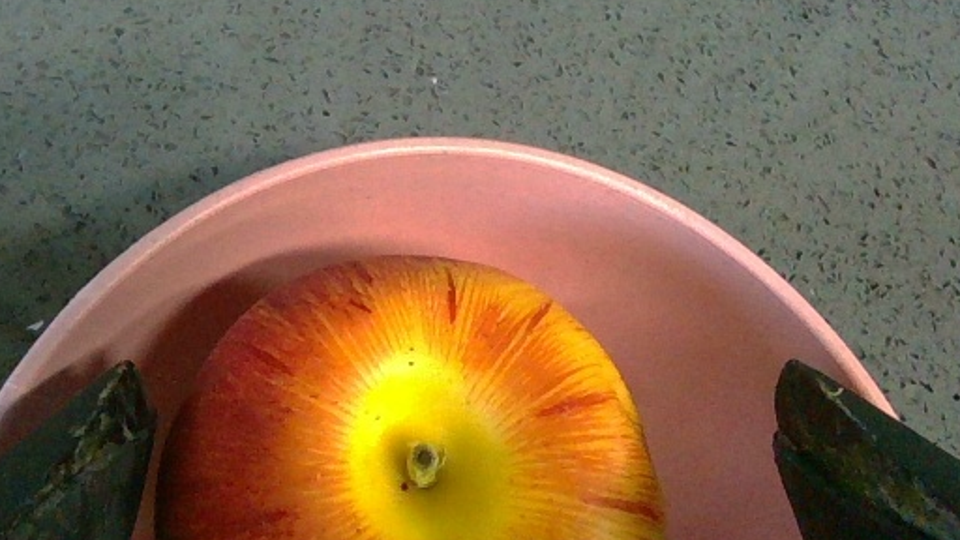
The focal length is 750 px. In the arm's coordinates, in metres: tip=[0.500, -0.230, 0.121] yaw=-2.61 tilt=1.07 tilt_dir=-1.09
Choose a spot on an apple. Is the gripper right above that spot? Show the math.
Apple: pixel (419, 458)
Going straight down, the gripper lands at: (445, 372)
Offset right in the picture ≈ -0.005 m
Offset up in the picture ≈ -0.013 m
Picture right, in the arm's axes = (cos(yaw), sin(yaw)) = (cos(-2.61), sin(-2.61)) = (-0.862, -0.507)
Picture up, in the arm's axes = (-sin(yaw), cos(yaw)) = (0.507, -0.862)
Move = offset right × picture right + offset up × picture up = -0.005 × (-0.862, -0.507) + (-0.013) × (0.507, -0.862) = (-0.002, 0.014) m
Goal = tip + move = (0.500, -0.230) + (-0.002, 0.014) = (0.498, -0.216) m
Length of the move = √((-0.002)² + 0.014²) = 0.014 m
Lined up (within 0.02 m)? 0.014 < 0.02, so yes
